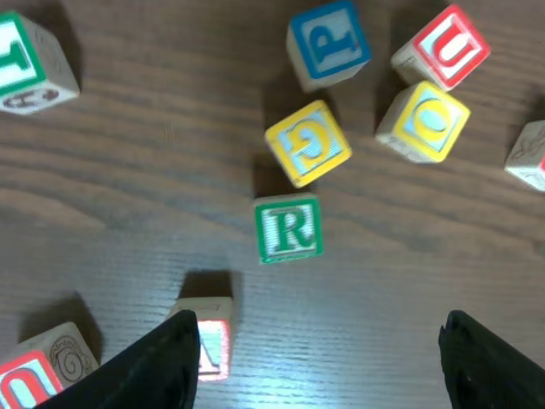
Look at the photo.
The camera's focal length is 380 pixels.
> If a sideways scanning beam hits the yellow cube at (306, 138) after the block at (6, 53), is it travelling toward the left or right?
right
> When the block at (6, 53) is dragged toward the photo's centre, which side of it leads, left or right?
right
